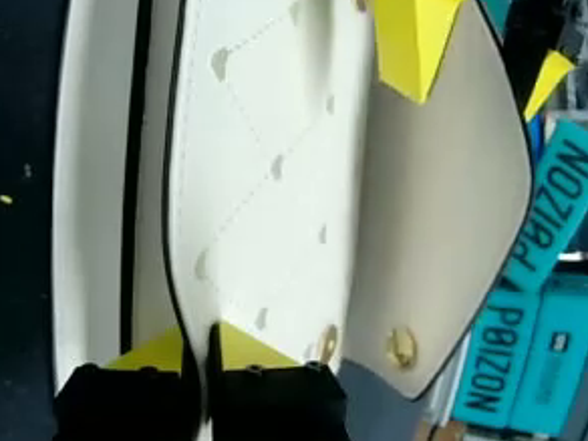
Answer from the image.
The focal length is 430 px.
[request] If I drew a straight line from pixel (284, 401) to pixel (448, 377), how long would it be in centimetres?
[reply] 99.6
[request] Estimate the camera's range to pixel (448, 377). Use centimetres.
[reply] 93.2
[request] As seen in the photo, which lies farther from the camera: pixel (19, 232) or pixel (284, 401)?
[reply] pixel (19, 232)
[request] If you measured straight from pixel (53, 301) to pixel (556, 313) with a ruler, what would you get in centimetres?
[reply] 99.3
